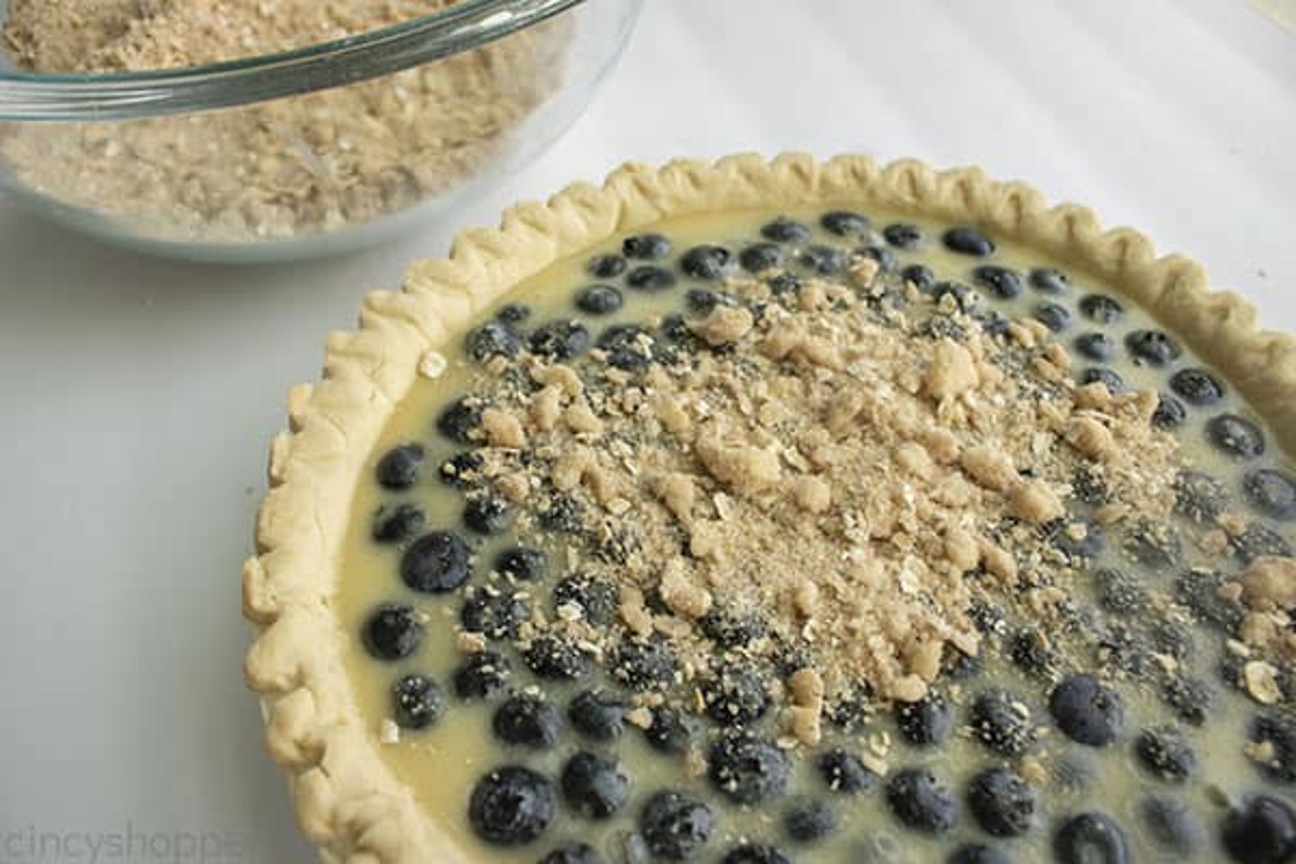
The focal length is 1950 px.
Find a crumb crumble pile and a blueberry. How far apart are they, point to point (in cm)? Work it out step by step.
Crumb crumble pile: pixel (819, 482), depth: about 37.3 cm
Blueberry: pixel (513, 806), depth: about 33.5 cm
Offset across the image: about 7.8 cm
Depth offset = 37.3 - 33.5 = 3.8 cm
Total distance = sqrt(offset across the image^2 + depth offset^2) = sqrt(7.8^2 + 3.8^2) = 8.7 cm
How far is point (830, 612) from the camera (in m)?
0.358
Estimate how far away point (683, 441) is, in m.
0.385
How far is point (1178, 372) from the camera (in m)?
0.404
